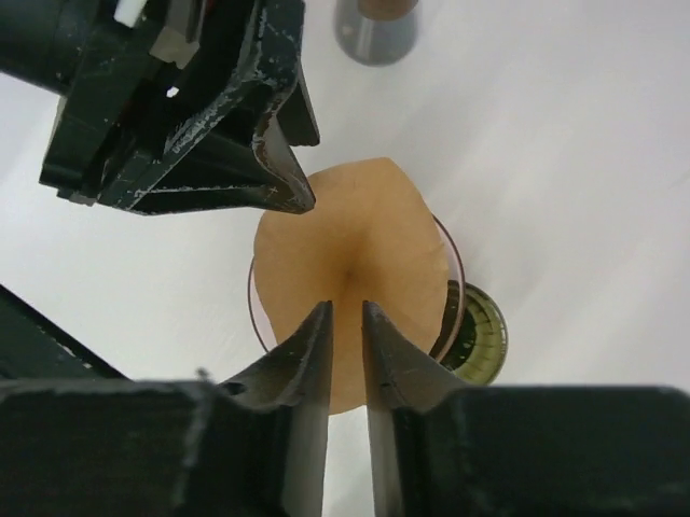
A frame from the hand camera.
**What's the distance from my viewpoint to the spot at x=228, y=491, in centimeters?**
3.8 cm.

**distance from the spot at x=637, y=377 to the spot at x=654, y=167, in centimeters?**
22.1 cm.

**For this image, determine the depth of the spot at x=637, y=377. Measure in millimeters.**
438 mm.

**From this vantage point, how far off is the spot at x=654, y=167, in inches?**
17.2 in.

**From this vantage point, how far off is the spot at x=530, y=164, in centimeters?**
43.5 cm.

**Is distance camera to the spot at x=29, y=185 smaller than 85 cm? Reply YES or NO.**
YES.

